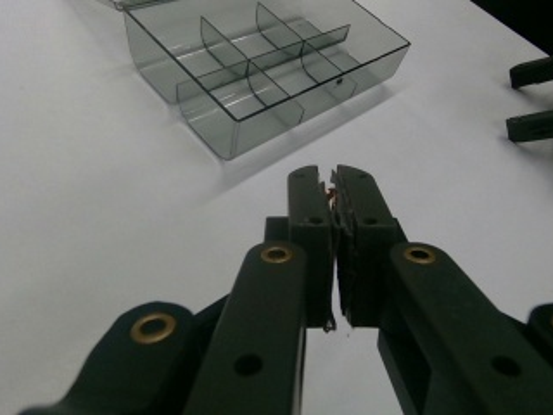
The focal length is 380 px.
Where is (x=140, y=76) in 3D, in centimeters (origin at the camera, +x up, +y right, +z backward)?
(9.7, -9.9, -28.2)

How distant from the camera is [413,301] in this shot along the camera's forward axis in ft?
0.207

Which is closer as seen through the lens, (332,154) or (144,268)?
(144,268)

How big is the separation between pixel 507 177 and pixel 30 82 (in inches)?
14.42

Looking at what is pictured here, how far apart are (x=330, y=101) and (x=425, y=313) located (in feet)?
0.803

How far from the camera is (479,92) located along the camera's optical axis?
362mm

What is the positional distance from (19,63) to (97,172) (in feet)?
0.362

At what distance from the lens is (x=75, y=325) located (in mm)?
180

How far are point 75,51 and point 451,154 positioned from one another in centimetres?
30.4

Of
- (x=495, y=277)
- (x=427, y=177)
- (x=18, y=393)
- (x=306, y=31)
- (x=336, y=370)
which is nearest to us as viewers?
(x=18, y=393)

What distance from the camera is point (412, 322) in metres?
0.064

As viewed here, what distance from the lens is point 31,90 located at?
25.4 cm

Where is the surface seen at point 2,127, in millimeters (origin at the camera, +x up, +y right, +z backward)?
(48, -163, -234)

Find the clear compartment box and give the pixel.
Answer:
(265,66)

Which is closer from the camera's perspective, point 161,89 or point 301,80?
point 161,89

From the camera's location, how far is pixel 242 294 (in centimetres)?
6.6

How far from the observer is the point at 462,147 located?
1.018 ft

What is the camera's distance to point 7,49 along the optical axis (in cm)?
27.1
